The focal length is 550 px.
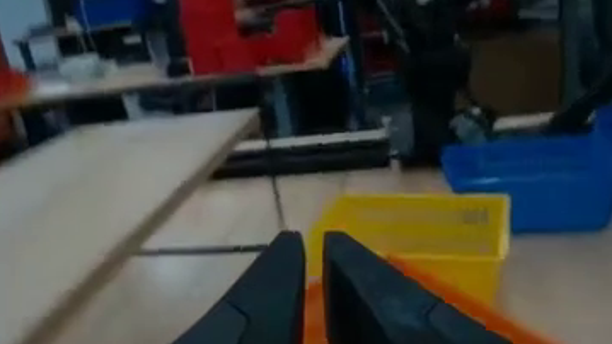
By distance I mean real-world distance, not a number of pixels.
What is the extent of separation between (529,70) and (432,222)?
2.083 metres

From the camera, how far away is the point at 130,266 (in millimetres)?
569

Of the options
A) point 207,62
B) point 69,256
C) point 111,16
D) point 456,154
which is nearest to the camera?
point 69,256

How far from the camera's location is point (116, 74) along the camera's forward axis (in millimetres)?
2835

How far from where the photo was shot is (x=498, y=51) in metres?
2.334

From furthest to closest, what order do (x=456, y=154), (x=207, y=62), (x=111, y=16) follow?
1. (x=111, y=16)
2. (x=207, y=62)
3. (x=456, y=154)

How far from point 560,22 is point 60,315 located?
2.465m

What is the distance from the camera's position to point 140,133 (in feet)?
1.593

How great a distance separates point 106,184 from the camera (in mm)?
364

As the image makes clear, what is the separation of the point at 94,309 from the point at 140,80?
2.152 meters

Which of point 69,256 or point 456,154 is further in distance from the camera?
point 456,154

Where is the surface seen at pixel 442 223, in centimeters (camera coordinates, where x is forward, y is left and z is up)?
(49.1, -11.8, -4.5)

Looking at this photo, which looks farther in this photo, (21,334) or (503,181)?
(503,181)

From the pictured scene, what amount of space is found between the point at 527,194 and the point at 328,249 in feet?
1.524

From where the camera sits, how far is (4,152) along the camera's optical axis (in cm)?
381.5

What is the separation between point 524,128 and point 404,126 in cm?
15.2

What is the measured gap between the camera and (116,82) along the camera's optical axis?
257.6 centimetres

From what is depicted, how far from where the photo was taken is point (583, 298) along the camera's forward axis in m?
0.426

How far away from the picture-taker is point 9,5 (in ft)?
14.705

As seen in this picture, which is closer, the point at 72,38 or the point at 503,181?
the point at 503,181

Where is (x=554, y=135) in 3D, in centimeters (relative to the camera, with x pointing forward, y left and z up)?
(70.4, -30.8, 4.6)

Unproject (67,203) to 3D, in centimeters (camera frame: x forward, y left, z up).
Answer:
(33.8, 15.0, -2.0)

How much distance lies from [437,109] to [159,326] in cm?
44.4
